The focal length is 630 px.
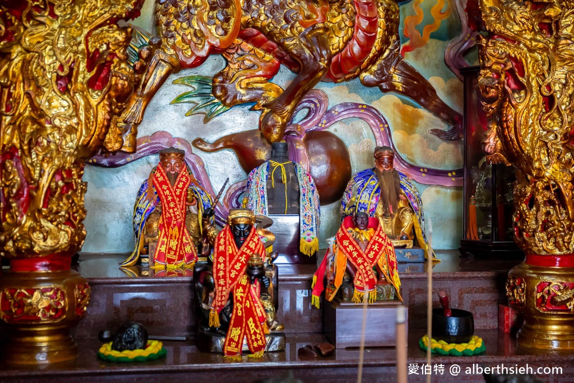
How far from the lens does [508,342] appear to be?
3762 mm

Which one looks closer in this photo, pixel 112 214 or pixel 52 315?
pixel 52 315

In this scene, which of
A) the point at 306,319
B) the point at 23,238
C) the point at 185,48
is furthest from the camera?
the point at 185,48

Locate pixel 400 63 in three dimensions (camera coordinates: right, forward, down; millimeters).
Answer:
(1039, 5781, -1170)

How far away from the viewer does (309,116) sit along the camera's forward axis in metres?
5.71

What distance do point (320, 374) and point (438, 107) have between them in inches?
127

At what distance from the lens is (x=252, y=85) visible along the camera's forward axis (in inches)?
219

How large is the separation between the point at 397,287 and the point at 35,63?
91.6 inches

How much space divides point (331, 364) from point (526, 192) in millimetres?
1538

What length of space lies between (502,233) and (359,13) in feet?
7.31

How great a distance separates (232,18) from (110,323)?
9.11ft

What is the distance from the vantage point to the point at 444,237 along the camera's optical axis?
587cm

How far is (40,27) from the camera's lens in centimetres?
324

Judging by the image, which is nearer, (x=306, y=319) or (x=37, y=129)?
(x=37, y=129)

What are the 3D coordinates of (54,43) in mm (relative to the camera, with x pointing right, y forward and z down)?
(-1193, 3234, -758)

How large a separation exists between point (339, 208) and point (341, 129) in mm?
720

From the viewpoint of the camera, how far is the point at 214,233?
4.13 m

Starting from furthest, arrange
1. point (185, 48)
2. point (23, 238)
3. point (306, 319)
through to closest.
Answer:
point (185, 48), point (306, 319), point (23, 238)

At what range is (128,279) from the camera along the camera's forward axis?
3.84 m

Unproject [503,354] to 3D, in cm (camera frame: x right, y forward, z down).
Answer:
(120, 351, 90)

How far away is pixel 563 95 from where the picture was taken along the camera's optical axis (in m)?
3.62

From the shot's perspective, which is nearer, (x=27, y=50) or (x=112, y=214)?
(x=27, y=50)

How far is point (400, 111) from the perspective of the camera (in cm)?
586
